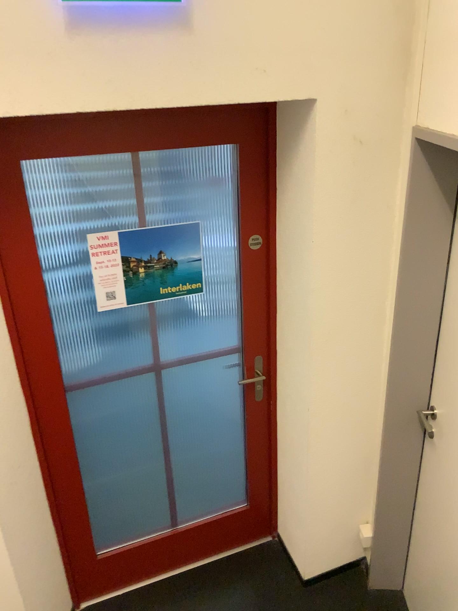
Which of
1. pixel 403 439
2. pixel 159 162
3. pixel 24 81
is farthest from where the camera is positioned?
pixel 403 439

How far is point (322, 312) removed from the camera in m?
1.87

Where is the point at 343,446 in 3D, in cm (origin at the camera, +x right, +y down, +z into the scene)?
(49, 62, 215)

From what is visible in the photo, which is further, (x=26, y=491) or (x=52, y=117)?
(x=26, y=491)

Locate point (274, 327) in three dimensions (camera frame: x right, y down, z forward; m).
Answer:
(0.20, 0.12, 2.15)

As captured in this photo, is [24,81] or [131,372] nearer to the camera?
[24,81]

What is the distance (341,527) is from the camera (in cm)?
234

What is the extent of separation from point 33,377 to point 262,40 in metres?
1.37

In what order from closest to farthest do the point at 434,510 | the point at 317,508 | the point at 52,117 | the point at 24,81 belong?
the point at 24,81
the point at 52,117
the point at 434,510
the point at 317,508

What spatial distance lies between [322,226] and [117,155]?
73 centimetres

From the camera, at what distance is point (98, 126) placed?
1.65 meters

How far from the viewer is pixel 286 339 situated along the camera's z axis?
196 cm

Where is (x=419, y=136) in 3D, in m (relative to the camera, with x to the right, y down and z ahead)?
(0.57, -0.48, 1.50)

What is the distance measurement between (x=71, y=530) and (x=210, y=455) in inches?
26.3

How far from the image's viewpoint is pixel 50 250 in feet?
5.70

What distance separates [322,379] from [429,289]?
1.76 feet

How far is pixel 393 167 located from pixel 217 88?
67 centimetres

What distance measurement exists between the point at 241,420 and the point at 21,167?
1425mm

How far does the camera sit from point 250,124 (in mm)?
1820

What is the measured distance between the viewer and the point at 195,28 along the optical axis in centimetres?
135

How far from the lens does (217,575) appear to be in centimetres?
245

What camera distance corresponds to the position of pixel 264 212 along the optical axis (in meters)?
1.99

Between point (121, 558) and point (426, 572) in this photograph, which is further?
point (121, 558)
